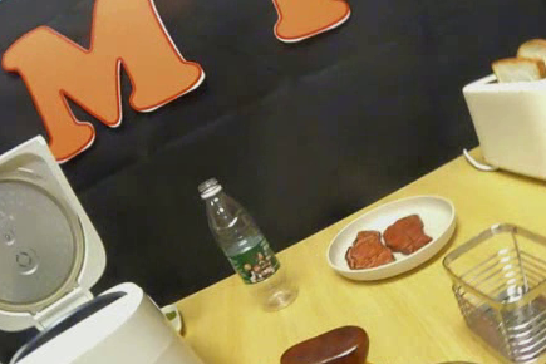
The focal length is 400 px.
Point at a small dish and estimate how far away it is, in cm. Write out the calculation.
Position in the image: (432, 208)
Edges: (328, 260), (456, 218)
Apparent size = √((456 − 328)² + (260 − 218)²) = 135 px
Actual size ≈ 19.6 cm
Distance = focal length × actual size / apparent size = 400 × 19.6 / 135 = 58.1 cm
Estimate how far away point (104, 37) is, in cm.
61.9
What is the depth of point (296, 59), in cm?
70.4
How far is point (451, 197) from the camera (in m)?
0.619
